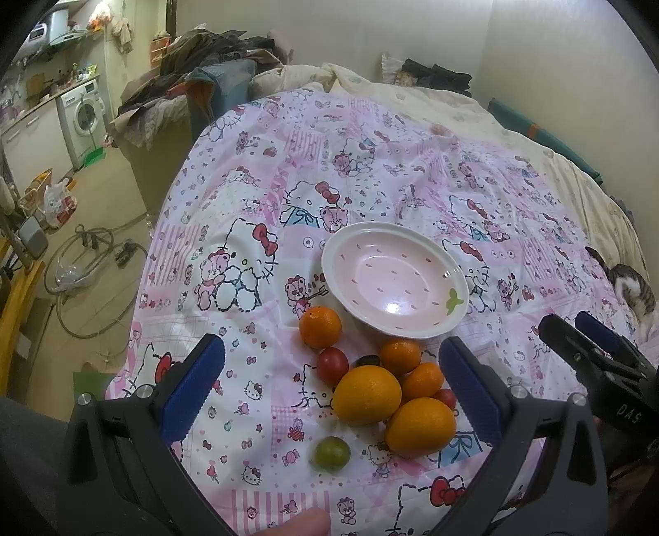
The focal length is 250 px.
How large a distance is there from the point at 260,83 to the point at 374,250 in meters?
0.701

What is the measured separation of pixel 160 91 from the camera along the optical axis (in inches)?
20.50

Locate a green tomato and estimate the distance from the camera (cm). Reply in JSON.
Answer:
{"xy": [332, 454], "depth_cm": 16.4}

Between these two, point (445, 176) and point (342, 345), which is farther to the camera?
point (445, 176)

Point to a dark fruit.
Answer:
(368, 361)

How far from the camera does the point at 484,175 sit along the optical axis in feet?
1.922

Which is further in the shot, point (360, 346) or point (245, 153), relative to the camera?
point (245, 153)

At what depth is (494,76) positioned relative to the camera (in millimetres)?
1104

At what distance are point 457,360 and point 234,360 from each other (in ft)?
0.646

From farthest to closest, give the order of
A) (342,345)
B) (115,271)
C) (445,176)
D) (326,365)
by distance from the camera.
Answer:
1. (115,271)
2. (445,176)
3. (342,345)
4. (326,365)

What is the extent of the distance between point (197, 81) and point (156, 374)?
0.476 meters

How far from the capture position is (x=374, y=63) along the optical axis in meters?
1.223

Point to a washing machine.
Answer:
(85, 116)

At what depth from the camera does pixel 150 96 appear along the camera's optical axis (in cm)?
52.8

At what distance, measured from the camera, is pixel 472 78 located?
1.207 meters

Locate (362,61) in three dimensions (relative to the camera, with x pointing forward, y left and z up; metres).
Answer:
(1.206, -0.200, 1.271)

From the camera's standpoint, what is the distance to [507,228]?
1.386 feet

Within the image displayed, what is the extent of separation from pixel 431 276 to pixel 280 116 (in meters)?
0.488

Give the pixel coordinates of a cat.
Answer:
(634, 289)

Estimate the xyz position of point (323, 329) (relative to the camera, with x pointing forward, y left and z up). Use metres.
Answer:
(0.240, 0.007, -0.063)

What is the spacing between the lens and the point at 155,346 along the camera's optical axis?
0.740 ft
